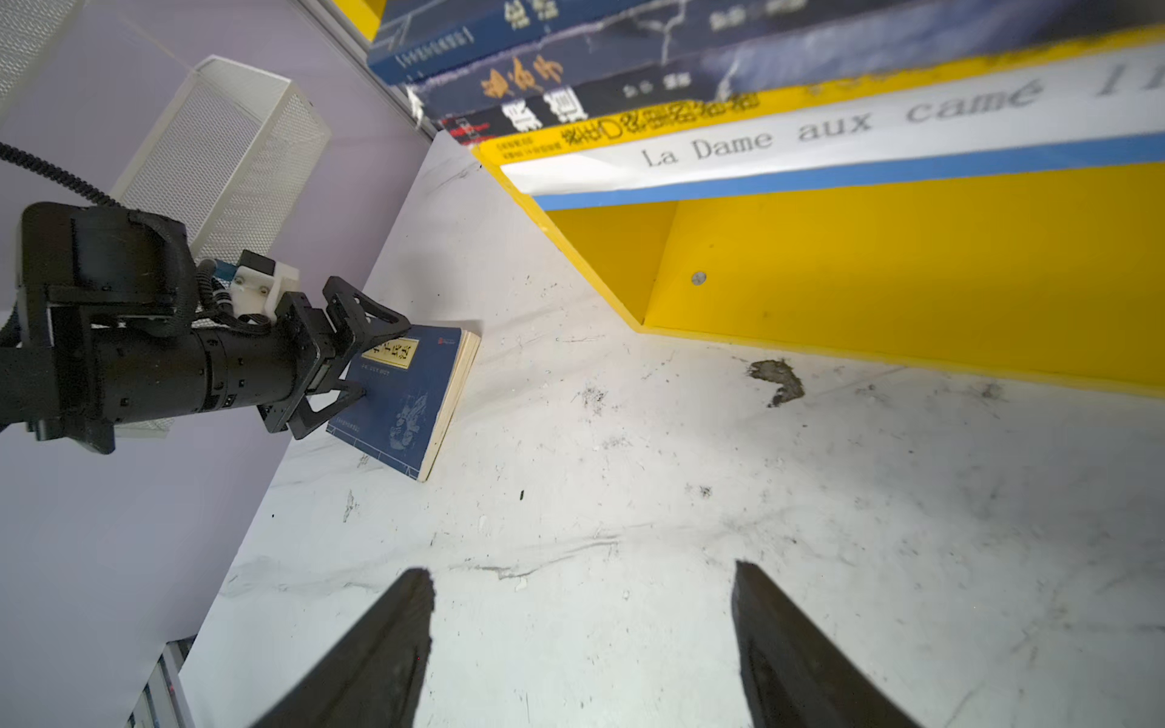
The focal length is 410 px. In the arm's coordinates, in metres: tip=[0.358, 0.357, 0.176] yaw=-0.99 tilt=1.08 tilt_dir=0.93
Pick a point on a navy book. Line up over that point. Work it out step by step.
Navy book: at (410, 375)
Spot straight below the gripper: (734, 589)
Gap right in the picture ≈ -0.268 m
Gap up in the picture ≈ 0.173 m
Picture right, in the arm's axes = (cos(yaw), sin(yaw)) = (cos(-0.99), sin(-0.99)) = (0.549, -0.836)
Picture up, in the arm's axes = (-sin(yaw), cos(yaw)) = (0.836, 0.549)
Move = gap right * picture right + gap up * picture up = -0.268 * (0.549, -0.836) + 0.173 * (0.836, 0.549) = (-0.003, 0.319) m
Target = tip + move = (0.358, 0.357) + (-0.003, 0.319) = (0.355, 0.676) m
Length of the move = sqrt((-0.003)^2 + 0.319^2) = 0.319 m
Lined up already (within 0.02 m)? 0.319 >= 0.02, so no
